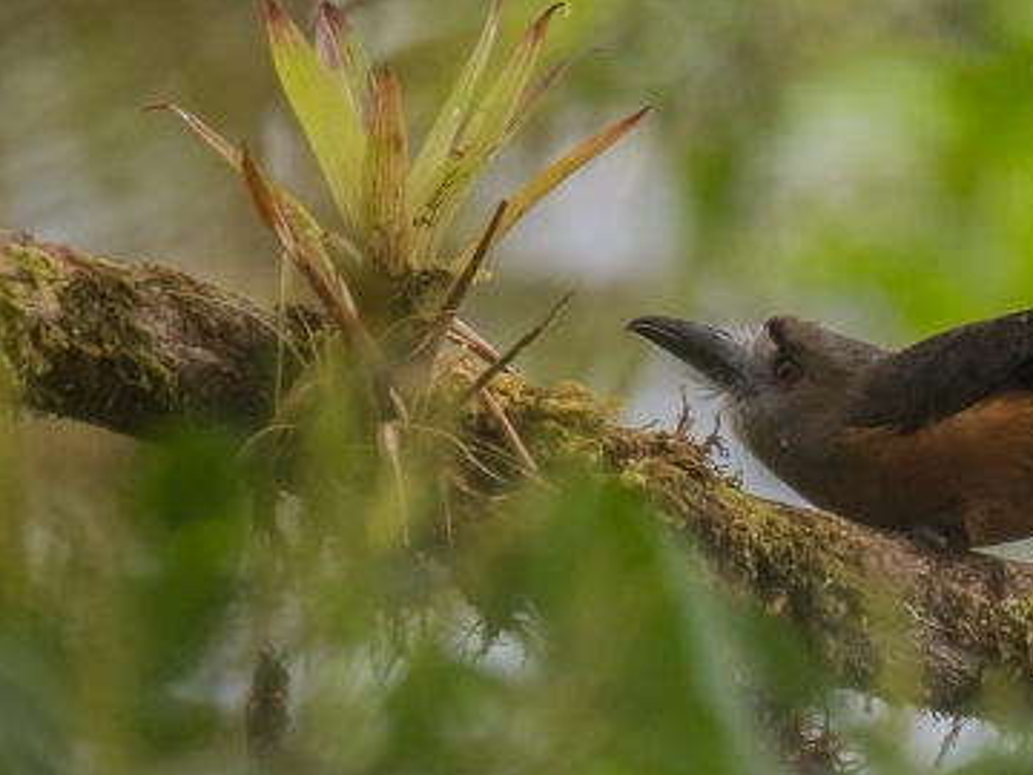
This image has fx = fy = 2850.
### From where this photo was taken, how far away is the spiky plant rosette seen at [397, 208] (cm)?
Approximately 93.3 cm.

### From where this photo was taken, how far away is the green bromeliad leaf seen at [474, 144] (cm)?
Approximately 89.1 cm.

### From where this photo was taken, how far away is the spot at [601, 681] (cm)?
Approximately 62.3 cm.

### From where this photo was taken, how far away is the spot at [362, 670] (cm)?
Approximately 62.9 cm.

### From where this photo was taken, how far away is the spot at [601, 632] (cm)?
Approximately 62.1 cm.

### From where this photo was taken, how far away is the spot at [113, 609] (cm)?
Approximately 61.3 cm.

